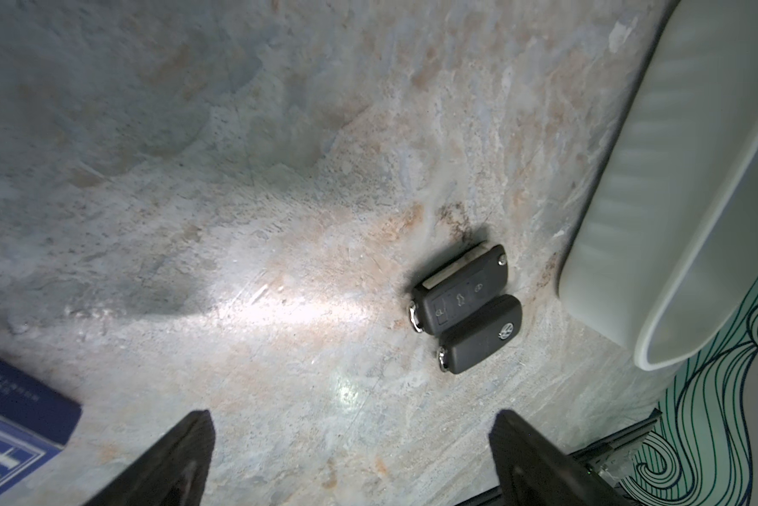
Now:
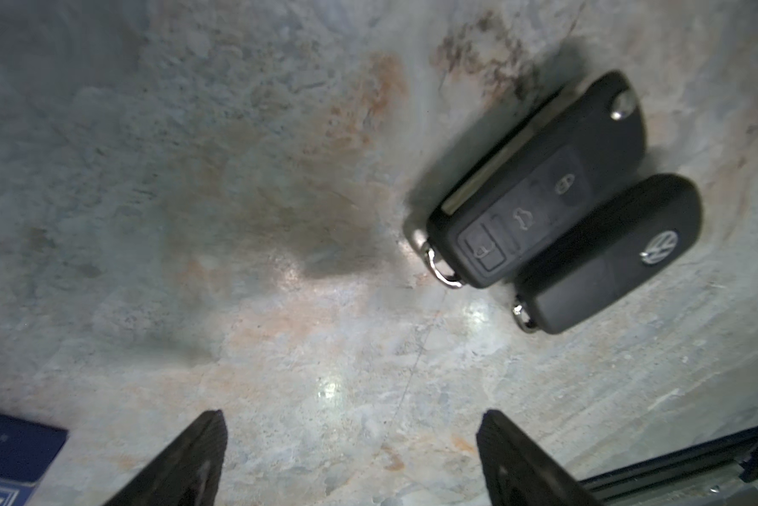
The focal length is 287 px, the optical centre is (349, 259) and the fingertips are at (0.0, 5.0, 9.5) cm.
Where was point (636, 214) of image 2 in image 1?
[500, 311]
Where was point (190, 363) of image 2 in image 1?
[231, 355]
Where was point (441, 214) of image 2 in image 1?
[423, 287]
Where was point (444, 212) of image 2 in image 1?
[424, 286]
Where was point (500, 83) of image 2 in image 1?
[457, 232]
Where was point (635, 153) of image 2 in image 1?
[504, 281]
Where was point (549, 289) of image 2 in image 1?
[459, 344]
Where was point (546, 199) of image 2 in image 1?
[471, 293]
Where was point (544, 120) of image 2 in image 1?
[473, 255]
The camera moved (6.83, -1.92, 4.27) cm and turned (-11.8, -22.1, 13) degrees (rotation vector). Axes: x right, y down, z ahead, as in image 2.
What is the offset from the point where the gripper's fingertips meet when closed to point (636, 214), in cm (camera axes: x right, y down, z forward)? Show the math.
Match in image 1: (500, 311)
Lens distortion: small
With the camera's turn undone = (500, 311) rotated by (11.8, 22.1, -13) degrees = (692, 195)
Shift in x = 692 − 636 = 56 px
Pixels from centre = 692 − 349 = 343 px
Depth = (focal length × move right − pixels from centre × move ahead) / shift = (287 × 6.83 − 343 × 4.27) / 56 = (1960.21 − 1464.61) / 56 = 495.6 / 56 = 8.8 cm
Right of the camera = (x − centre x) × depth / focal length = (636 − 349) × 8.8 / 287 = 8.8 cm
Down from the camera = (y − centre y) × depth / focal length = (214 − 259) × 8.8 / 287 = -1.4 cm
Offset = (right, down, depth) − fingertips = (8.8, -1.4, 8.8) − (0.0, 5.0, 9.5) = (8.8, -6.4, -0.7) cm
Between the fingers? no
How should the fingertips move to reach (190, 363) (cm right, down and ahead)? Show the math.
Match in image 1: (231, 355)
Lens distortion: small
With the camera's turn undone = (231, 355) rotated by (11.8, 22.1, -13) degrees = (365, 298)
Shift in x = 365 − 190 = 175 px
Pixels from centre = 365 − 349 = 16 px
Depth = (focal length × move right − pixels from centre × move ahead) / shift = (287 × 6.83 − 16 × 4.27) / 175 = (1960.21 − 68.32) / 175 = 1891.89 / 175 = 10.8 cm
Right of the camera ≈ -6.0 cm
Down from the camera ≈ 3.7 cm
Offset = (right, down, depth) − fingertips = (-6.0, 3.7, 10.8) − (0.0, 5.0, 9.5) = (-6.0, -1.3, 1.3) cm
Between the fingers? no
